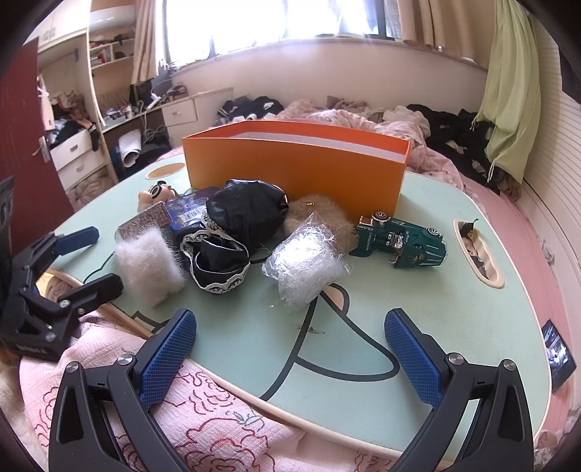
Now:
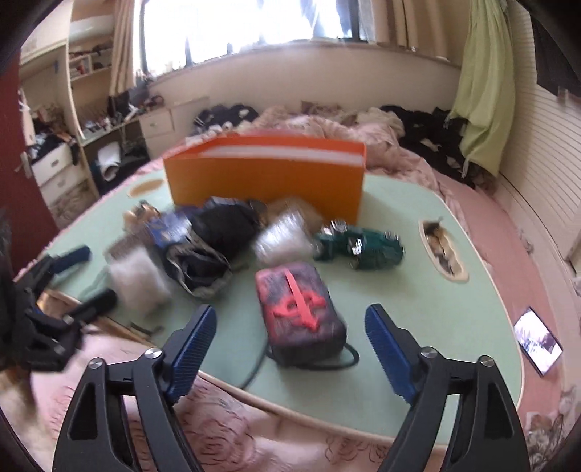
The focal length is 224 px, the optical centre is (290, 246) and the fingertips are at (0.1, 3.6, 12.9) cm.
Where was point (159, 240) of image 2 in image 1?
[174, 221]
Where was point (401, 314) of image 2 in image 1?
[441, 317]
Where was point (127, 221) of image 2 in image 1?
[142, 201]
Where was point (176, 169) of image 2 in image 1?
[195, 149]
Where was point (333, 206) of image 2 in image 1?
[364, 200]
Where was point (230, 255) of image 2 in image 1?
[251, 244]
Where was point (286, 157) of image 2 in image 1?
[314, 145]
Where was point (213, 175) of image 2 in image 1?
[235, 160]
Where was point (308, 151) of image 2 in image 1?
[337, 142]
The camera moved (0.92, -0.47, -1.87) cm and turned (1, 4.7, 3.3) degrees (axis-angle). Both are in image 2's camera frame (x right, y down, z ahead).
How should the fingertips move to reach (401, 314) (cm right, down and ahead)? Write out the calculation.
In image 1: (441, 317)
Lens distortion: too large to triangulate
Depth by eye ≈ 13.6 cm
Right of the camera ≈ 7.6 cm
Down from the camera ≈ 4.6 cm
From the fingertips = (right, down, depth) - fingertips = (7.6, 4.6, 13.6) - (0.1, 3.6, 12.9) = (7.5, 1.0, 0.7) cm
Is that point where the fingertips would close? no
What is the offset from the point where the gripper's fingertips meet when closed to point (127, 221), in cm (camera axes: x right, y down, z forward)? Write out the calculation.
In image 1: (142, 201)
Lens distortion: too large to triangulate
Depth by eye ≈ 19.0 cm
Right of the camera ≈ -17.2 cm
Down from the camera ≈ -2.7 cm
From the fingertips = (right, down, depth) - fingertips = (-17.2, -2.7, 19.0) - (0.1, 3.6, 12.9) = (-17.3, -6.3, 6.1) cm
Is that point where the fingertips would close? no
